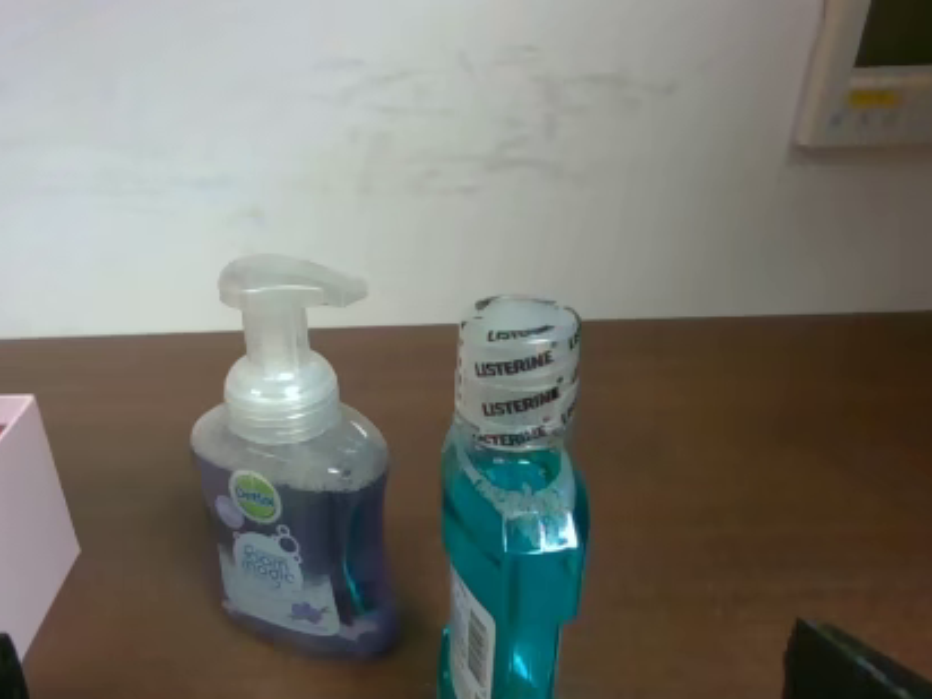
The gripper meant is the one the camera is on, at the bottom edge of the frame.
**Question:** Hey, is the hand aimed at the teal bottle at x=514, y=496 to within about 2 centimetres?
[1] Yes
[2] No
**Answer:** 2

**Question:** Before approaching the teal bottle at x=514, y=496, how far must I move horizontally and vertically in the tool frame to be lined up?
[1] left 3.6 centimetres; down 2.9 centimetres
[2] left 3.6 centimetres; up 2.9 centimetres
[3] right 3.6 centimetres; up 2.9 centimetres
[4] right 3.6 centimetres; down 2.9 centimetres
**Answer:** 4

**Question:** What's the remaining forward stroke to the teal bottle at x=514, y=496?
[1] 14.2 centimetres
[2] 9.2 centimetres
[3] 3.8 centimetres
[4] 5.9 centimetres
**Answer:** 2

